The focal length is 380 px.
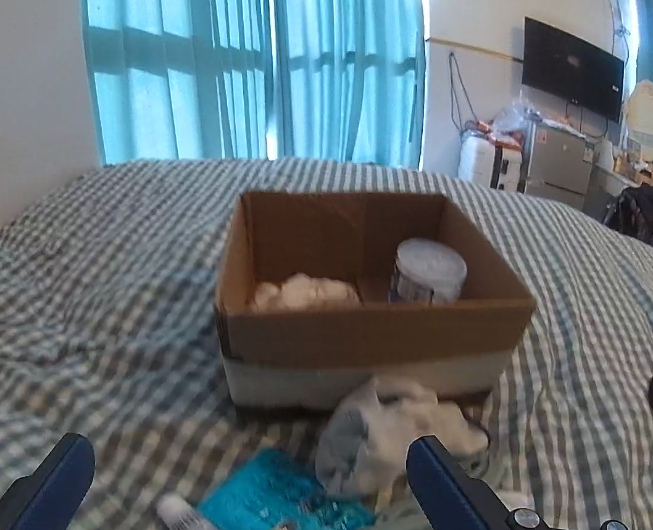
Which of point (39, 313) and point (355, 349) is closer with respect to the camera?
point (355, 349)

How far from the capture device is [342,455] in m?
0.20

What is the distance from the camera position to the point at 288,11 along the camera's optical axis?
1944 millimetres

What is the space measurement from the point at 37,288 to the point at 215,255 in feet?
0.76

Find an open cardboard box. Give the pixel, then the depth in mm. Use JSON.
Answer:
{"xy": [376, 333], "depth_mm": 221}

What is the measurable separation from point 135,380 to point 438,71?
226.6 cm

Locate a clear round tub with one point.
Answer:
(428, 274)

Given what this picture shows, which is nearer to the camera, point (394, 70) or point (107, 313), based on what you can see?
point (107, 313)

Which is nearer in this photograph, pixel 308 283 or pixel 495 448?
pixel 495 448

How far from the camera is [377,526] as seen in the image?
0.578 feet

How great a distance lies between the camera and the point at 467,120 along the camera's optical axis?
2.05 m

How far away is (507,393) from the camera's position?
0.30 metres

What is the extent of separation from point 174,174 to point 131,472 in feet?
1.98

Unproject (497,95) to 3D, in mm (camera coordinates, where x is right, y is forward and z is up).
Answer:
(1040, 1932, 1019)

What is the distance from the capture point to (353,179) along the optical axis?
641 millimetres

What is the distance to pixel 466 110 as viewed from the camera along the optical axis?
202.3cm

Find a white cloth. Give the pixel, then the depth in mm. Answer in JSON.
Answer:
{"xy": [305, 293], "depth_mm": 335}

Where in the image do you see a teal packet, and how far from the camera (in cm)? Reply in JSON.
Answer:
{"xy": [286, 515], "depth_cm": 18.4}

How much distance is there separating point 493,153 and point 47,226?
6.058 ft

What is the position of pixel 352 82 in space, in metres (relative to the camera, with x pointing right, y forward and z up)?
(0.207, 2.175, 1.137)

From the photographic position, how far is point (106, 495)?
179 mm
